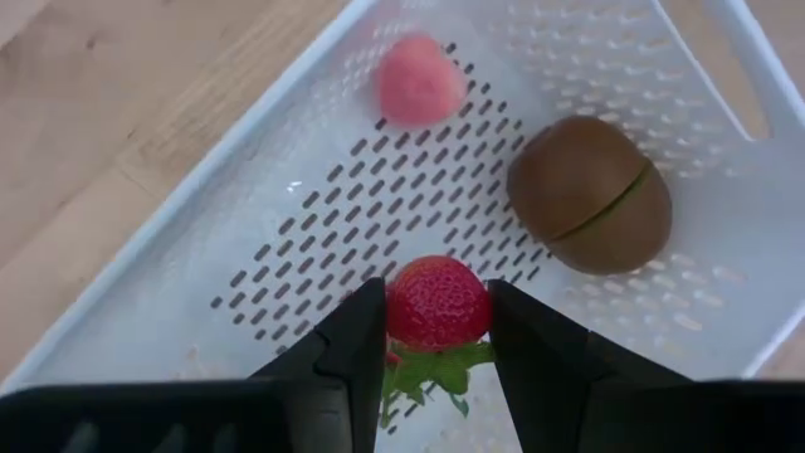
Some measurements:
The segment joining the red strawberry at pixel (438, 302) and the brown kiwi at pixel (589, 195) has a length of 82 millimeters.
